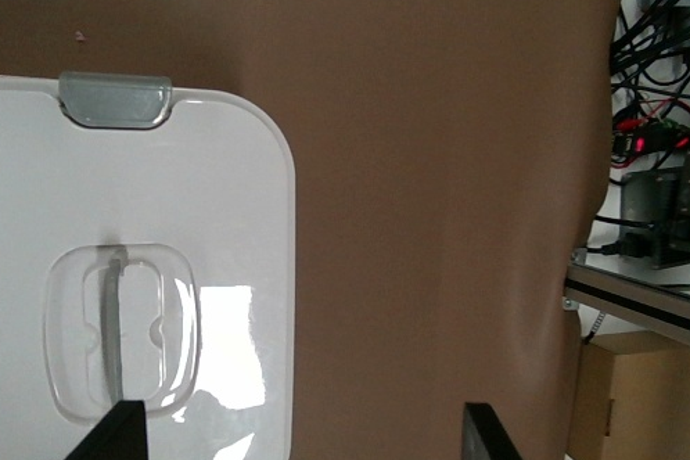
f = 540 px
TCP lateral offset to the lid at (x=94, y=251) - Left: 14 centimeters
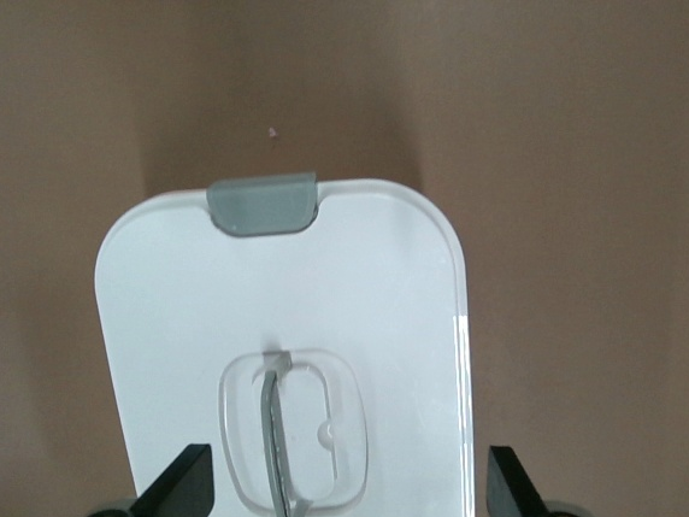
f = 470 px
TCP lateral offset to the lid at (x=296, y=344) - Left: 4 centimeters
